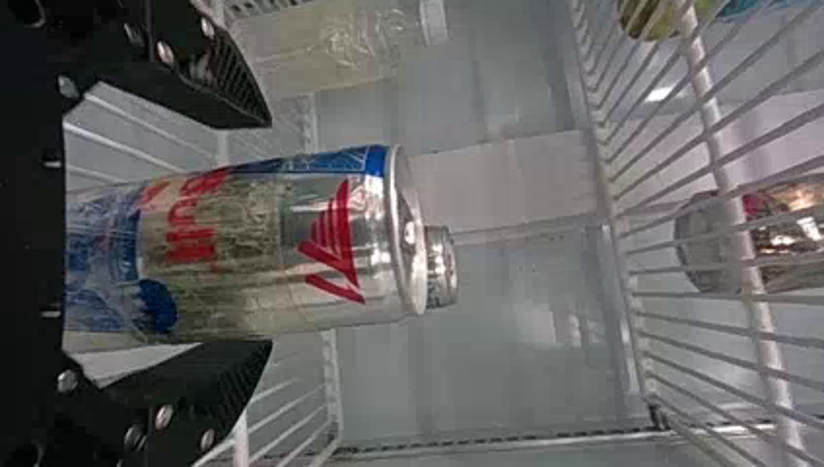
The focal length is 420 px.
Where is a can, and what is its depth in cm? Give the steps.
Position in the image: (442, 265)
Endpoints: (442, 226), (442, 306)
Apparent size = 306 − 226 = 80 px
Real size ≈ 4.8 cm
Depth = focal length × real size / apparent size = 420 × 4.8 / 80 = 25.2 cm
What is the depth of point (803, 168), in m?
0.16
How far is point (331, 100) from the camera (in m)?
0.47
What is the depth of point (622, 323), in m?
0.39
